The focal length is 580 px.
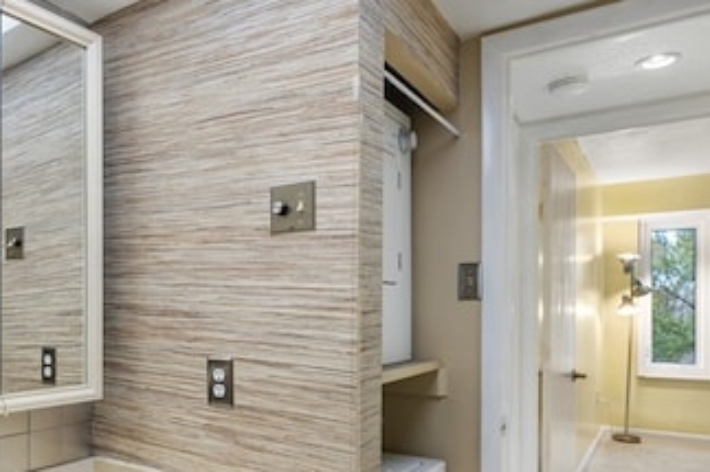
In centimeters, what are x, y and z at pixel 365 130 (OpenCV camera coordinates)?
(1, -21, 131)

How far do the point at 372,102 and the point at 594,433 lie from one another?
4.73 meters

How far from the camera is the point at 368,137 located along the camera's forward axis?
4.33 feet

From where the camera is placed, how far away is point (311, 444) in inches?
48.3

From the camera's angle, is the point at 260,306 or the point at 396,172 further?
the point at 396,172

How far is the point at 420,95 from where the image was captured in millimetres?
1894

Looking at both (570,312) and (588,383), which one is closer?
(570,312)

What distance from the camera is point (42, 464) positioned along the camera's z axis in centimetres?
133

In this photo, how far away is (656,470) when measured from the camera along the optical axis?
5.02 metres

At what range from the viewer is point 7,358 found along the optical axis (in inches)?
48.9

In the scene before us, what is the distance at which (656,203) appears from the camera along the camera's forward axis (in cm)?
602

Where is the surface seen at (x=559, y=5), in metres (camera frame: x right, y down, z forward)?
(0.52, -0.61, 1.89)

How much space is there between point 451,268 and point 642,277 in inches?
193

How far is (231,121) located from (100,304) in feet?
1.94

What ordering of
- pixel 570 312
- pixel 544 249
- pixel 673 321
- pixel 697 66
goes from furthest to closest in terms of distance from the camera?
pixel 673 321 > pixel 570 312 > pixel 544 249 > pixel 697 66

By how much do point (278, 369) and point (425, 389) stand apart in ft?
2.52

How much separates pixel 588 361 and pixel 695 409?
2.36 metres

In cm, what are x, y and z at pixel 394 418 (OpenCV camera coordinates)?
(12, 63, 196)

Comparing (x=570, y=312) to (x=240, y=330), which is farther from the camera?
(x=570, y=312)

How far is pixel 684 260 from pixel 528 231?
420 centimetres

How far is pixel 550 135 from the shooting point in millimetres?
2899

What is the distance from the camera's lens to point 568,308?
343 cm

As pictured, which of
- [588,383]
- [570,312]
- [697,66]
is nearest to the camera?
[697,66]
